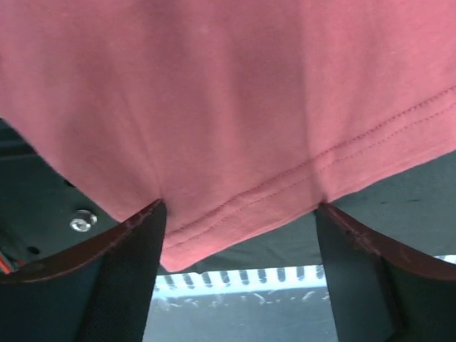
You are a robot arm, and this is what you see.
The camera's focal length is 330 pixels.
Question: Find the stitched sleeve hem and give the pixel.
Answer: (x=258, y=194)

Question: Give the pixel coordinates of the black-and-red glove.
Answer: No black-and-red glove in view, so I can't say.

